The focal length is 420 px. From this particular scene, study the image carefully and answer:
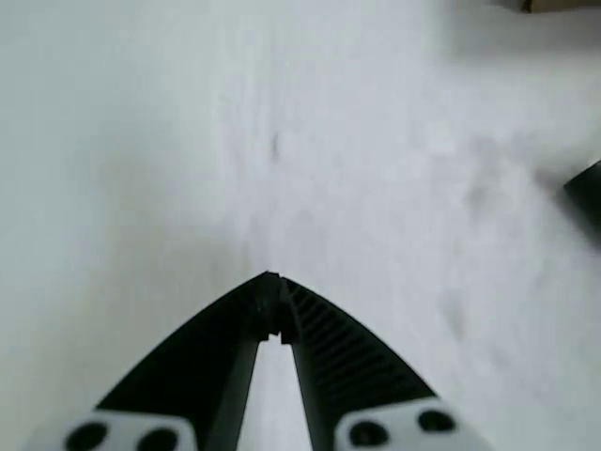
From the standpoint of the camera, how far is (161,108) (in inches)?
8.60

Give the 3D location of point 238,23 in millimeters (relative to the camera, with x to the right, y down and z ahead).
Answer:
(-32, -103, 217)

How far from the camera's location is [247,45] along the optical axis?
8.39 inches

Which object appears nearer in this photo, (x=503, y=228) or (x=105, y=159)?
(x=503, y=228)

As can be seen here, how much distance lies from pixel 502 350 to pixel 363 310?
5.3cm

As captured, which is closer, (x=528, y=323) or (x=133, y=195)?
(x=528, y=323)

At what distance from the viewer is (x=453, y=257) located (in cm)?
17.0

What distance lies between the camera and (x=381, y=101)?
0.625ft

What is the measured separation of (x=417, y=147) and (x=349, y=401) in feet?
0.415

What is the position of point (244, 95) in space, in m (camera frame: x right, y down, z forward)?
(-0.027, -0.064, 0.208)

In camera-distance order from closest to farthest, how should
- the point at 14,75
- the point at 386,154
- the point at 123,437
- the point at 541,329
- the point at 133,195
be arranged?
the point at 123,437
the point at 541,329
the point at 386,154
the point at 133,195
the point at 14,75

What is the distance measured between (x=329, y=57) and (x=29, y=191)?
173 millimetres

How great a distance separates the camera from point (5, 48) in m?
0.256

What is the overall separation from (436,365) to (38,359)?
187 mm

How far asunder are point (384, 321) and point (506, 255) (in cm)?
5.4

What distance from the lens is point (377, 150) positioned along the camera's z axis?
0.187 meters

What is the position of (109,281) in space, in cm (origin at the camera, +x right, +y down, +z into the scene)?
(-9.3, 2.7, 20.7)

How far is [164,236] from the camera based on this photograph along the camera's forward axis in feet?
0.670

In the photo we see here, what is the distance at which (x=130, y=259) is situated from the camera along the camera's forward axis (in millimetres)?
206

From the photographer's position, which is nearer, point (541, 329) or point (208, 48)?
point (541, 329)

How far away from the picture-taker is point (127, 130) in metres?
0.221

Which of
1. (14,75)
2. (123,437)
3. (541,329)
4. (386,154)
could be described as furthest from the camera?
(14,75)

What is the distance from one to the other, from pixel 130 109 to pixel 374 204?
138mm
